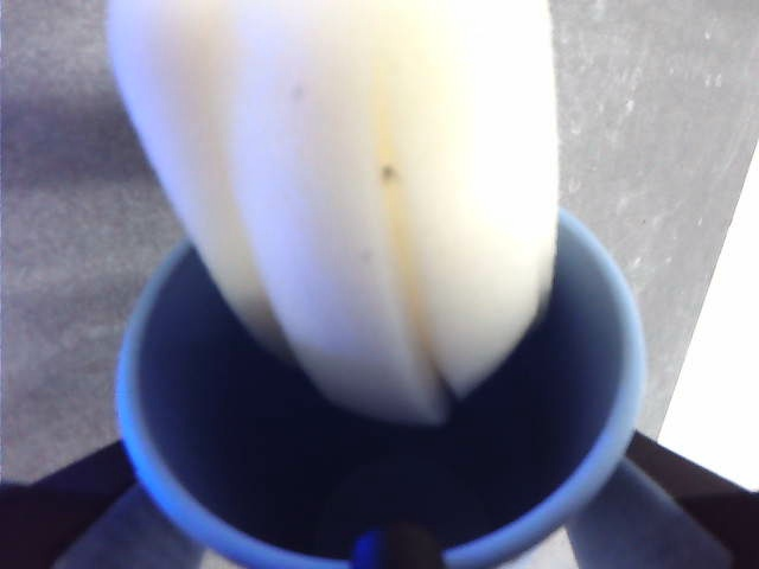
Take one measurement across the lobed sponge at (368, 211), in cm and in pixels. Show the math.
Real size: about 5.7 cm
Endpoints: (177, 211), (556, 211)
Size in pixels = 556 - 177 = 379 px
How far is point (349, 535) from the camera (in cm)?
14.7
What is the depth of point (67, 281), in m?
0.145
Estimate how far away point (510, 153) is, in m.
0.069
